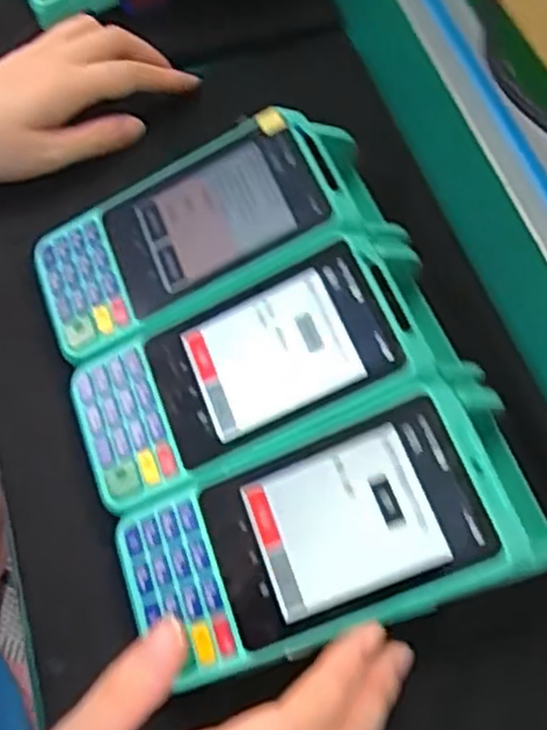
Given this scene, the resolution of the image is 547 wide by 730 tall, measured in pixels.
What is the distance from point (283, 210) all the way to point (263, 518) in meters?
0.141

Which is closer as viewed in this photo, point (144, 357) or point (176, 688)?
point (176, 688)

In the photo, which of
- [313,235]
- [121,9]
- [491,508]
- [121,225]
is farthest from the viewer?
[121,9]

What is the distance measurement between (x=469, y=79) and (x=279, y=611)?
0.362 m

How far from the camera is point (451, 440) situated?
287 millimetres

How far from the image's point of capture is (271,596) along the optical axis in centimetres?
28.6

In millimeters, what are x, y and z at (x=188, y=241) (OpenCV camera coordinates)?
(-41, -59, 360)

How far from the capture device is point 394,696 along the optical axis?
27.0 cm

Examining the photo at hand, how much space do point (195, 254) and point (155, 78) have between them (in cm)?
13.8

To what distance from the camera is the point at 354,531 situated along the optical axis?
287 mm

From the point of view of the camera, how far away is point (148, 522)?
309 mm

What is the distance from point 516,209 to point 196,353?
0.704 ft

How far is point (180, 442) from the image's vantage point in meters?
0.319

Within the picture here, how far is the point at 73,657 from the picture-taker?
0.305m

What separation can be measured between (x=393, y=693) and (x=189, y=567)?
0.089 meters

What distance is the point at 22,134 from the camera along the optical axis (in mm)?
393

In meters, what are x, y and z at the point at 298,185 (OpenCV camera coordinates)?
(0.011, -0.083, 0.349)

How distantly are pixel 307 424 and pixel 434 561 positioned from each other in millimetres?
72

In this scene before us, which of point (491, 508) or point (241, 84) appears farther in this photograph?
point (241, 84)

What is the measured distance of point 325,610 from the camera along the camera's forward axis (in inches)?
10.96

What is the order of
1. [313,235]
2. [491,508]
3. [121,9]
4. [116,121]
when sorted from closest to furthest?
[491,508] → [313,235] → [116,121] → [121,9]

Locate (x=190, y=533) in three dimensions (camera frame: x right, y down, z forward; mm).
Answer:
(-34, 68, 302)

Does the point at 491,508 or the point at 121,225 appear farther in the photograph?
the point at 121,225
